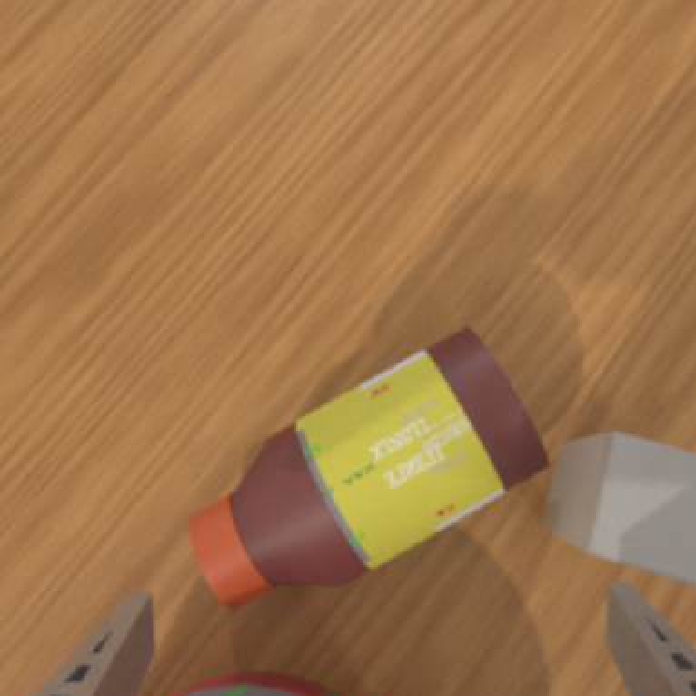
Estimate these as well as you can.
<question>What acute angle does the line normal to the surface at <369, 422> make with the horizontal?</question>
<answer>63°</answer>
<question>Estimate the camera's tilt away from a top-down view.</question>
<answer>12°</answer>
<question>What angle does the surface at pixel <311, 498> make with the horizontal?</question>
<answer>1°</answer>
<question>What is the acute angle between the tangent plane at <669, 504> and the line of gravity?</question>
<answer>90°</answer>
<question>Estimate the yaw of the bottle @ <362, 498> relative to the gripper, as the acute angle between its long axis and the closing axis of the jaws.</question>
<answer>28°</answer>
